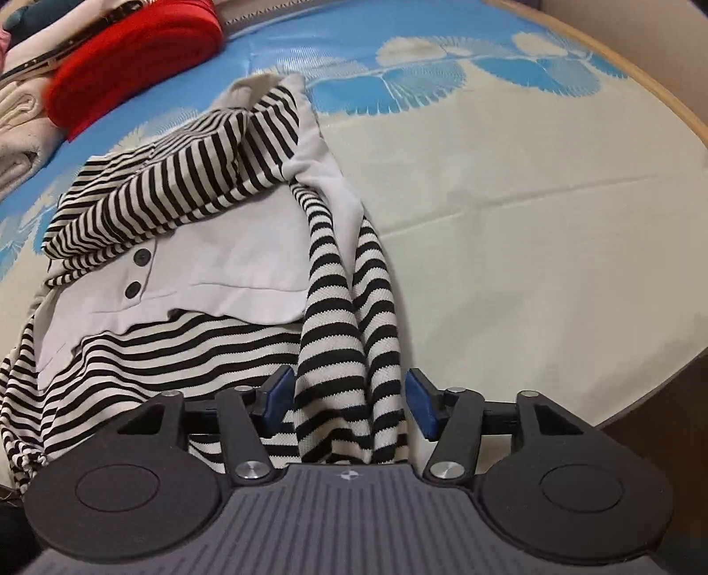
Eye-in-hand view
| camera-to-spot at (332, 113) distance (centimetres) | 38.0 |
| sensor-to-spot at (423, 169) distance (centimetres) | 30.1 |
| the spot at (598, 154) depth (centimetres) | 28.0 |
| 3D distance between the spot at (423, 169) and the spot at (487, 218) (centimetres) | 8.4 |
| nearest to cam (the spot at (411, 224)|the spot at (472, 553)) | spot at (472, 553) |
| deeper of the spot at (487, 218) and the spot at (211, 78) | spot at (211, 78) |
